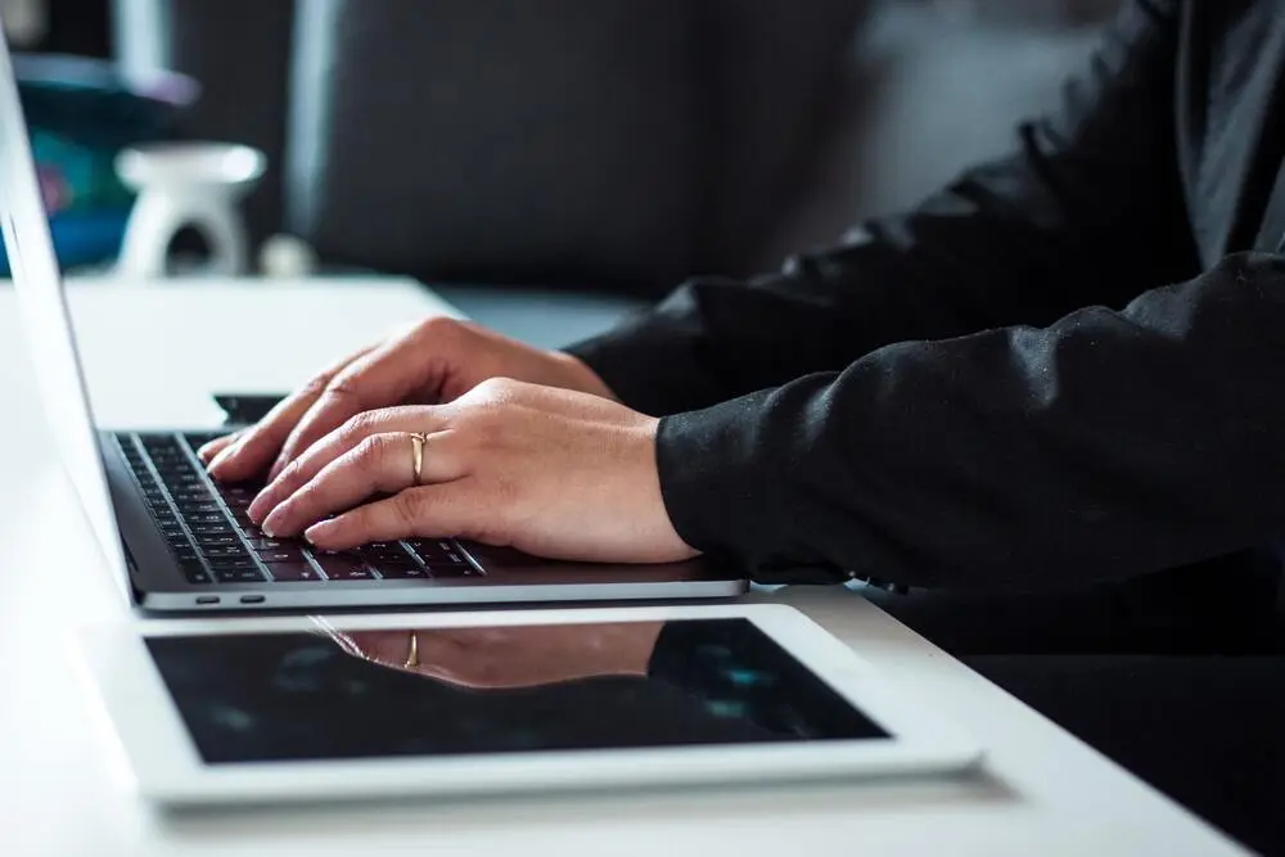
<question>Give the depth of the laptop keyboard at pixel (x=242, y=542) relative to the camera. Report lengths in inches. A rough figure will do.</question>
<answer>37 inches</answer>
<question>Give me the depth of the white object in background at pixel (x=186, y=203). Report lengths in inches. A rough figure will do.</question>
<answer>90 inches</answer>
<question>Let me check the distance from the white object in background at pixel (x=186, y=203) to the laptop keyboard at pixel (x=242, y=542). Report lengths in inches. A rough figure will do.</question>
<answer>55 inches</answer>
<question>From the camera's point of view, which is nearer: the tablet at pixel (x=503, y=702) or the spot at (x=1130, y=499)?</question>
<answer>The tablet at pixel (x=503, y=702)</answer>
